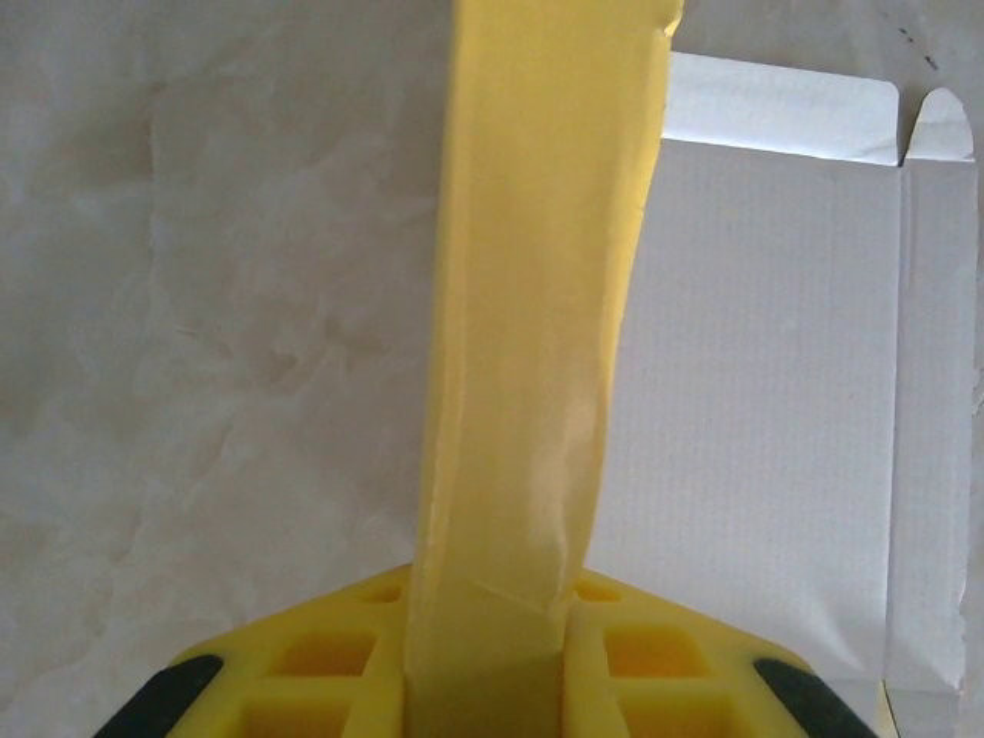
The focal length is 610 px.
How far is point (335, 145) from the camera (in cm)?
20.0
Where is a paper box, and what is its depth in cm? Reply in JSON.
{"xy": [787, 475], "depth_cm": 21.9}
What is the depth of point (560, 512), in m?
0.06
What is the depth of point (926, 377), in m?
0.23
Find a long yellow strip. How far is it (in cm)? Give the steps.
Location: (558, 80)
Edges: (433, 359), (611, 374)
Size in the image = √((611 − 433)² + (374 − 359)²) = 179 px
Real size ≈ 1.9 cm
Depth = focal length × real size / size in the image = 610 × 1.9 / 179 = 6.5 cm
